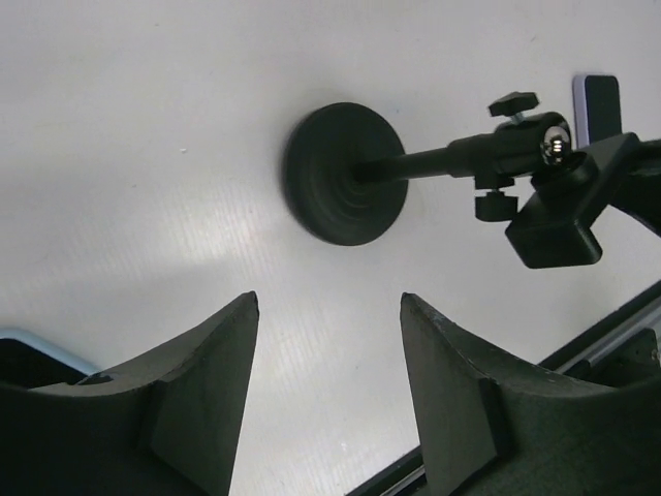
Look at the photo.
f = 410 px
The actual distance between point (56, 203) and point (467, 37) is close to 378 mm.
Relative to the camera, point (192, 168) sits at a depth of 280 mm.
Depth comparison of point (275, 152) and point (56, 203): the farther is point (275, 152).
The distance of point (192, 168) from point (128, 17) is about 102 mm.
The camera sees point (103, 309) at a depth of 258 mm.
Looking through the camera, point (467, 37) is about 390 mm away.
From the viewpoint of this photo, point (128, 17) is 259 mm away.
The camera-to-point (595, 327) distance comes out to 502 mm.
